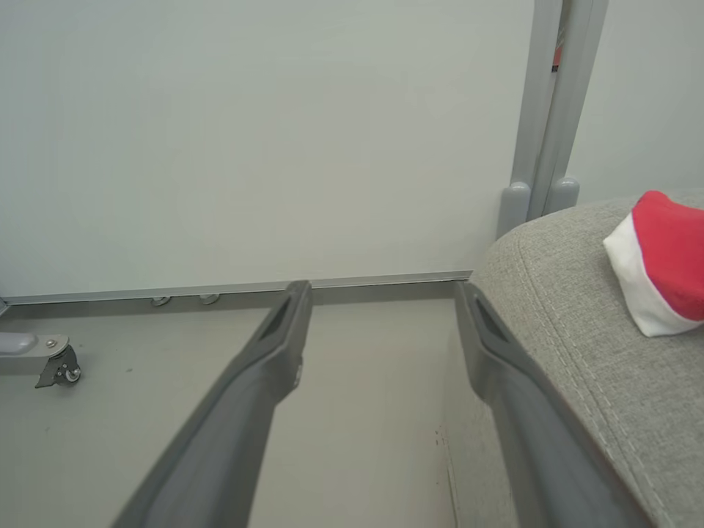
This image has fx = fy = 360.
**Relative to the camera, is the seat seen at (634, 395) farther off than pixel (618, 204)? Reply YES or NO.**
NO

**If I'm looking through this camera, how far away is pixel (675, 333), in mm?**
I'd say 146 mm.

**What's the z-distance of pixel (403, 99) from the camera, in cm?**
About 44 cm from the camera.

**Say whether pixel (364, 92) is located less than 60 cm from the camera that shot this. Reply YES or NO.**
YES

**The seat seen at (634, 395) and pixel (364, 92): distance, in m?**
I'd say 0.41 m.

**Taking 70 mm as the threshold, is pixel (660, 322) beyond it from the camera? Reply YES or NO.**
YES

